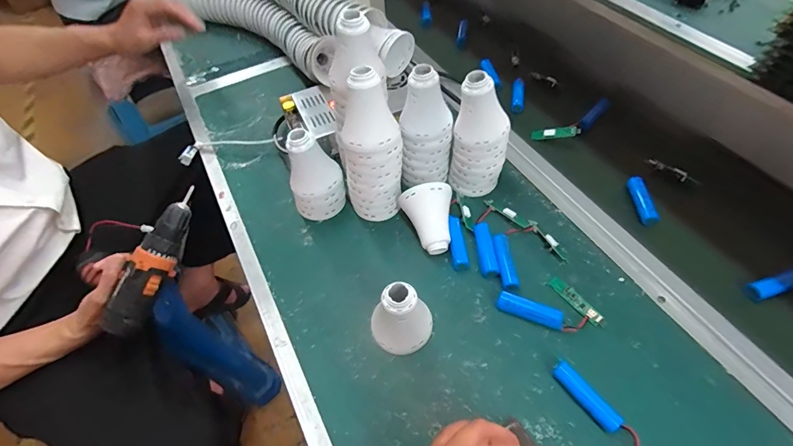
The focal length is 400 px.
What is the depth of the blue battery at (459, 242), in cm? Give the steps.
Edges: (453, 216), (461, 270)
Actual size ≈ 6.5 cm
Size in pixels = √((461 - 453)² + (270 - 216)²) = 55 px
Depth = focal length · actual size / size in pixels = 400 · 6.5 / 55 = 47.3 cm
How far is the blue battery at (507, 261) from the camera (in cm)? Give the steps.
Edges: (499, 233), (512, 290)
Actual size ≈ 6.7 cm
Size in pixels = √((512 - 499)² + (290 - 233)²) = 58 px
Depth = focal length · actual size / size in pixels = 400 · 6.7 / 58 = 46.2 cm
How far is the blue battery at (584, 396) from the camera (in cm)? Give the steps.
Edges: (555, 365), (619, 429)
Actual size ≈ 8.6 cm
Size in pixels = √((619 - 555)² + (429 - 365)²) = 91 px
Depth = focal length · actual size / size in pixels = 400 · 8.6 / 91 = 37.8 cm
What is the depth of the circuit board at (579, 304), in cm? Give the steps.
Edges: (551, 278), (602, 324)
Actual size ≈ 7.4 cm
Size in pixels = √((602 - 551)² + (324 - 278)²) = 69 px
Depth = focal length · actual size / size in pixels = 400 · 7.4 / 69 = 42.9 cm
